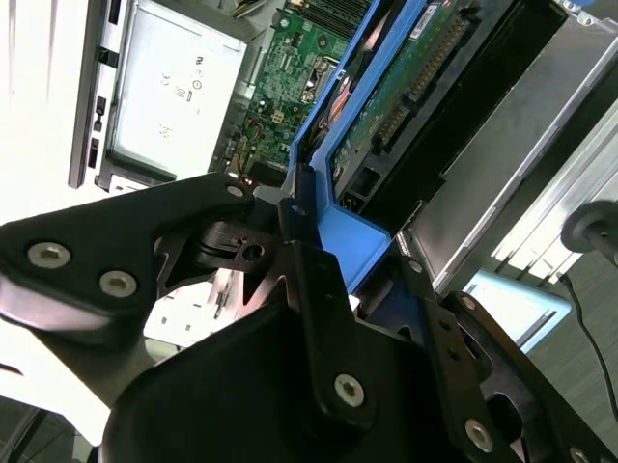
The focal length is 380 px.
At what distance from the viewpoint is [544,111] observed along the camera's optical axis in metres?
0.318

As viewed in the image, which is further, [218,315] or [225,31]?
[218,315]

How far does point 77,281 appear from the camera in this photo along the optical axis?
6.5cm

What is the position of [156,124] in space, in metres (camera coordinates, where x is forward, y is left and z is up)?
(0.296, 0.118, 0.081)

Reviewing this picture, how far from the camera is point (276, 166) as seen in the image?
0.461 meters

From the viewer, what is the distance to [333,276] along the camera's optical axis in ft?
0.300

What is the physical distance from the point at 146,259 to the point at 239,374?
0.029 m

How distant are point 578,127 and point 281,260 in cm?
29.2

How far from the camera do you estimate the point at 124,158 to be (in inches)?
12.25

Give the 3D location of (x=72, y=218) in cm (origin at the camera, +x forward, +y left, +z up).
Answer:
(7.5, 4.7, 0.2)

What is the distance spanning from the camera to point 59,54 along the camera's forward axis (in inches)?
16.33

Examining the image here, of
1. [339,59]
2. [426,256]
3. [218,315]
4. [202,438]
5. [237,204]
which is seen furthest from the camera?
[218,315]

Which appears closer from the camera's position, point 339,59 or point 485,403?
point 485,403

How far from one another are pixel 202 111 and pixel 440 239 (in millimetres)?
274

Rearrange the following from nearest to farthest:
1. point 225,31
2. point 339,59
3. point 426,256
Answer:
1. point 225,31
2. point 339,59
3. point 426,256

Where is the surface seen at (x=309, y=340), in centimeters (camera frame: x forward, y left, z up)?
(7.1, 0.0, -2.1)

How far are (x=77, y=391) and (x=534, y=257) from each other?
24.29 inches

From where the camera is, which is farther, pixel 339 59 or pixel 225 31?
pixel 339 59

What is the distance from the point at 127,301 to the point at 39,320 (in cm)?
1.4

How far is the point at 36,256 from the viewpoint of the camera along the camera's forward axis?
0.065m

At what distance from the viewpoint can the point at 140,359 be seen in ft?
0.225

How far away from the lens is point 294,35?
387 millimetres

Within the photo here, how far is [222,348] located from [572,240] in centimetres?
60.2
